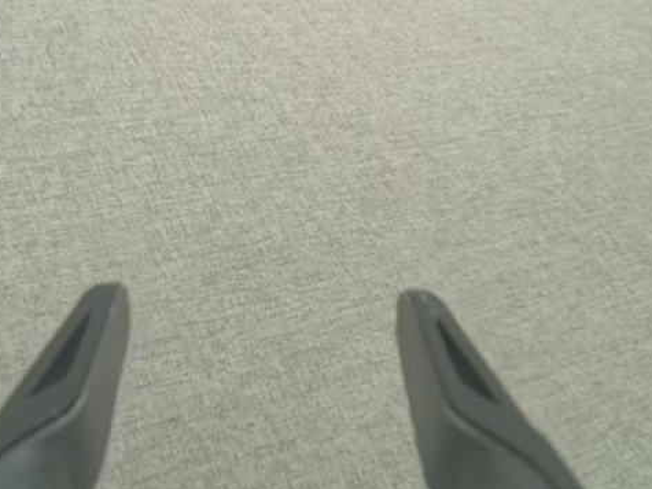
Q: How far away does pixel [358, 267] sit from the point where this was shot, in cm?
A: about 19.2 cm
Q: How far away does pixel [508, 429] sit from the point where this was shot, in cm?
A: about 7.8 cm
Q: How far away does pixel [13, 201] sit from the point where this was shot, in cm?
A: about 17.0 cm
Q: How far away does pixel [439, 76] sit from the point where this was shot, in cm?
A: about 26.7 cm
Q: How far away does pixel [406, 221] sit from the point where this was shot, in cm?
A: about 20.9 cm
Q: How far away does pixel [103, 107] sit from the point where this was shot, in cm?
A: about 20.3 cm
